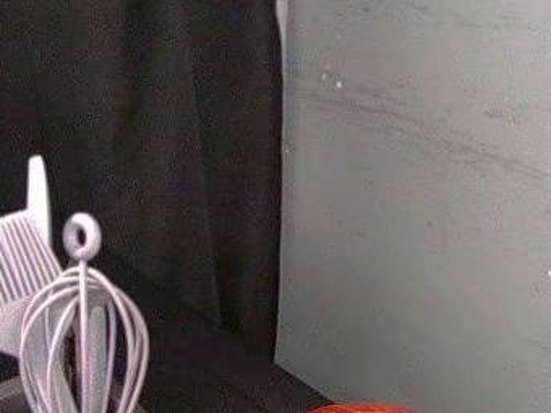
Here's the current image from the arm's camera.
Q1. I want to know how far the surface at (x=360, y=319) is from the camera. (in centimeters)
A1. 90.4 centimeters

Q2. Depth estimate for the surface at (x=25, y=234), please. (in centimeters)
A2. 25.3 centimeters

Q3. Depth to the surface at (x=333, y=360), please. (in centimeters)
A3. 97.2 centimeters

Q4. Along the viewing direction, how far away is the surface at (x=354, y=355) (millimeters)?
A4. 933 millimeters

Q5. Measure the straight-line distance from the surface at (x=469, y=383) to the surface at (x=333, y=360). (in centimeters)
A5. 24.2 centimeters

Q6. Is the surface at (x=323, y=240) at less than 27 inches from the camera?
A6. nope

